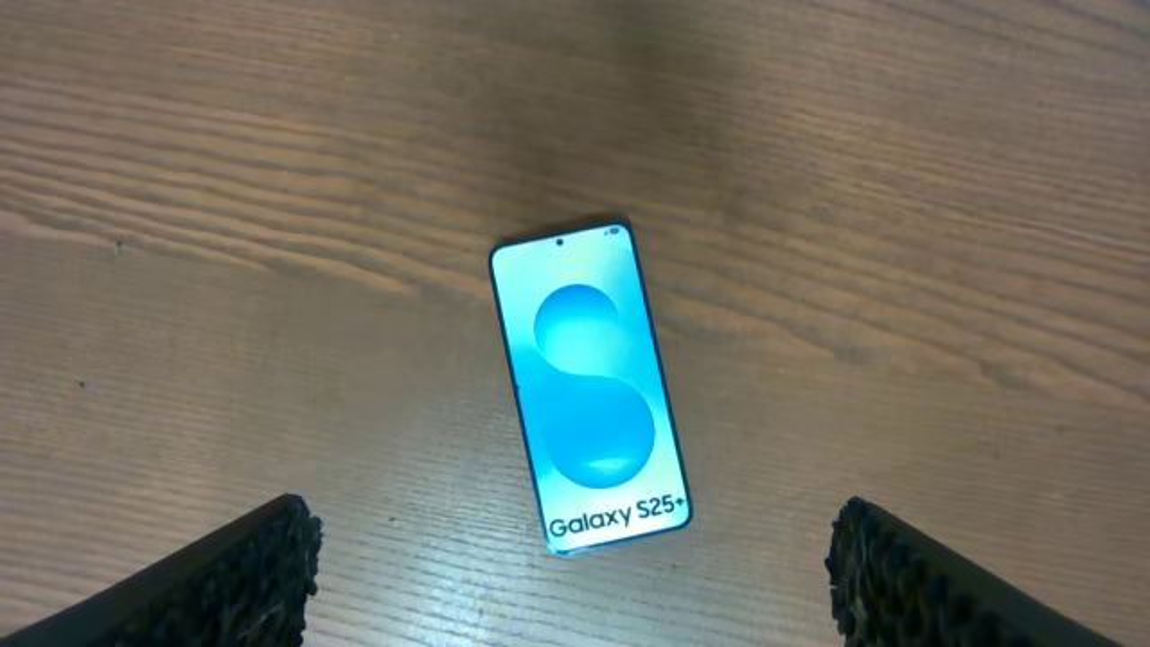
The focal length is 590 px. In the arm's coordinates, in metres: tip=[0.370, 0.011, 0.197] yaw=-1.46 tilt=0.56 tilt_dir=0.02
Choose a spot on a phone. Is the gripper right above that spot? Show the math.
Phone: pixel (588, 385)
Going straight down, the gripper lands at: (552, 430)
Error right in the picture ~ 0.017 m
Error up in the picture ~ 0.023 m
Picture right, in the arm's axes = (cos(yaw), sin(yaw)) = (cos(-1.46), sin(-1.46)) = (0.111, -0.994)
Picture up, in the arm's axes = (-sin(yaw), cos(yaw)) = (0.994, 0.111)
Move = error right * picture right + error up * picture up = 0.017 * (0.111, -0.994) + 0.023 * (0.994, 0.111) = (0.025, -0.014) m
Goal = tip + move = (0.370, 0.011) + (0.025, -0.014) = (0.395, -0.003) m
Length of the move = sqrt(0.025**2 + (-0.014)**2) = 0.029 m
Lined up (within 0.02 m)? 0.029 >= 0.02, so no
